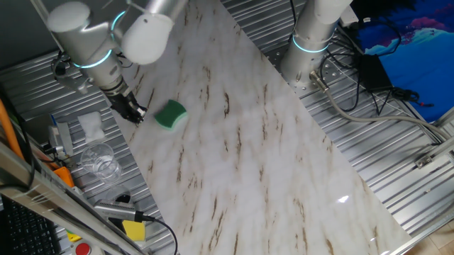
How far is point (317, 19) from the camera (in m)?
0.959
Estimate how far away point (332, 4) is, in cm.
90.0
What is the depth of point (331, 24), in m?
0.982
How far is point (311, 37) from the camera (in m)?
1.025
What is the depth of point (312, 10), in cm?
94.4
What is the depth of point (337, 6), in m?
0.913
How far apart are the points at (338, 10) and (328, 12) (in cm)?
2.7
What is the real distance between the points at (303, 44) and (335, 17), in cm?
13.5
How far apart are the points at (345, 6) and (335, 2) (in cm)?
4.7
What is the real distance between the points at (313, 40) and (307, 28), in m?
0.048
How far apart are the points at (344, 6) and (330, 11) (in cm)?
4.0
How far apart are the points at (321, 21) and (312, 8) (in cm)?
4.9
